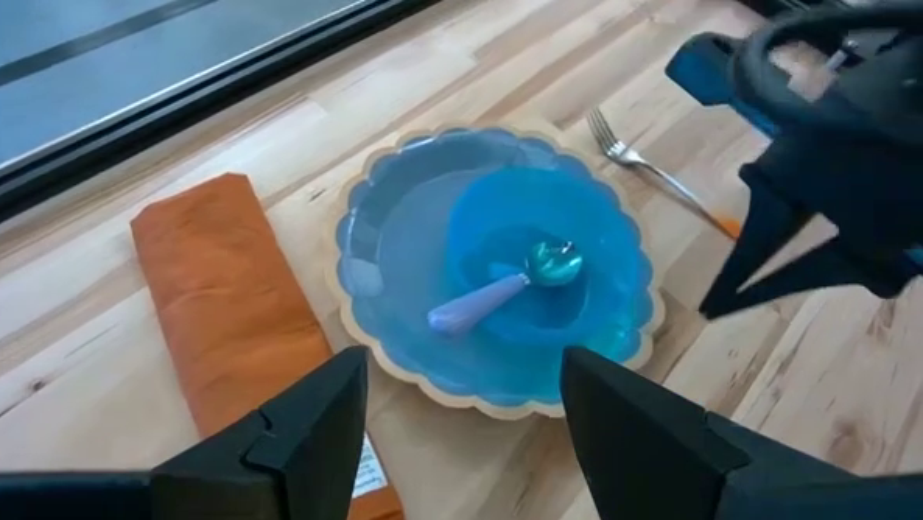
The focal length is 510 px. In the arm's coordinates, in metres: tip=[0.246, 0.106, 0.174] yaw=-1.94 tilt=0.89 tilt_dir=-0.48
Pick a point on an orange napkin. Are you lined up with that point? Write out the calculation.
Orange napkin: at (246, 343)
Going straight down, the gripper lands at: (401, 498)
Error right in the picture ≈ -0.090 m
Error up in the picture ≈ 0.075 m
Picture right, in the arm's axes = (cos(yaw), sin(yaw)) = (cos(-1.94), sin(-1.94)) = (-0.361, -0.933)
Picture up, in the arm's axes = (-sin(yaw), cos(yaw)) = (0.933, -0.361)
Move = error right × picture right + error up × picture up = -0.090 × (-0.361, -0.933) + 0.075 × (0.933, -0.361) = (0.102, 0.057) m
Target = tip + move = (0.246, 0.106) + (0.102, 0.057) = (0.348, 0.163) m
Length of the move = √(0.102² + 0.057²) = 0.117 m
Lined up (within 0.02 m)? 0.117 ≥ 0.02, so no
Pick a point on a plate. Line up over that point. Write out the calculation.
Plate: at (489, 371)
Going straight down, the gripper lands at: (401, 498)
Error right in the picture ≈ 0.050 m
Error up in the picture ≈ 0.072 m
Picture right, in the arm's axes = (cos(yaw), sin(yaw)) = (cos(-1.94), sin(-1.94)) = (-0.361, -0.933)
Picture up, in the arm's axes = (-sin(yaw), cos(yaw)) = (0.933, -0.361)
Move = error right × picture right + error up × picture up = 0.050 × (-0.361, -0.933) + 0.072 × (0.933, -0.361) = (0.049, -0.073) m
Target = tip + move = (0.246, 0.106) + (0.049, -0.073) = (0.295, 0.033) m
Length of the move = √(0.049² + (-0.073)²) = 0.088 m
Lined up to begin with (within 0.02 m)? 0.088 ≥ 0.02, so no
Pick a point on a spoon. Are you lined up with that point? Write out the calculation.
Spoon: at (554, 262)
Going straight down, the gripper lands at: (401, 498)
Error right in the picture ≈ 0.097 m
Error up in the picture ≈ 0.147 m
Picture right, in the arm's axes = (cos(yaw), sin(yaw)) = (cos(-1.94), sin(-1.94)) = (-0.361, -0.933)
Picture up, in the arm's axes = (-sin(yaw), cos(yaw)) = (0.933, -0.361)
Move = error right × picture right + error up × picture up = 0.097 × (-0.361, -0.933) + 0.147 × (0.933, -0.361) = (0.102, -0.144) m
Target = tip + move = (0.246, 0.106) + (0.102, -0.144) = (0.348, -0.038) m
Length of the move = √(0.102² + (-0.144)²) = 0.176 m
Lined up (within 0.02 m)? 0.176 ≥ 0.02, so no
